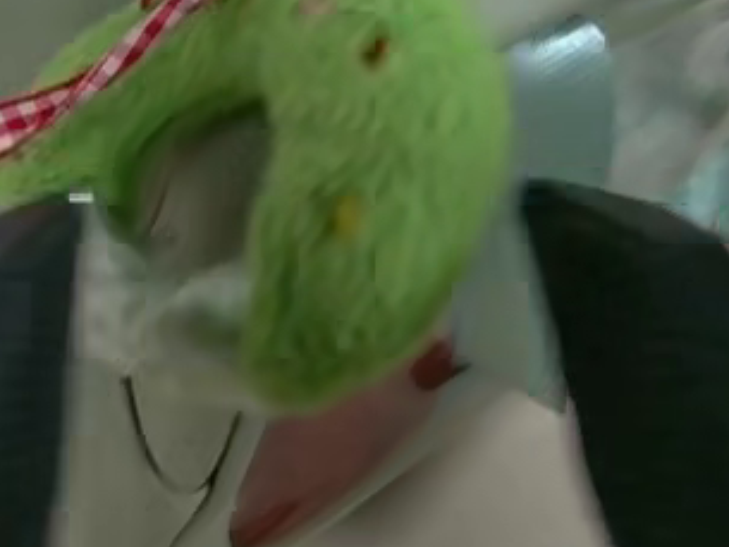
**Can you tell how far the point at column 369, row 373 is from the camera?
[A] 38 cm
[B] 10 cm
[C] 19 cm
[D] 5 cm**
[B] 10 cm

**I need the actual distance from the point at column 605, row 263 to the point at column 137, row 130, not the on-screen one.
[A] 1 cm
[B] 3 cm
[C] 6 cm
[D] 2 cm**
[C] 6 cm

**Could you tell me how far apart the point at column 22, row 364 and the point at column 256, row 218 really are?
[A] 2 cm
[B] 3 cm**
[B] 3 cm

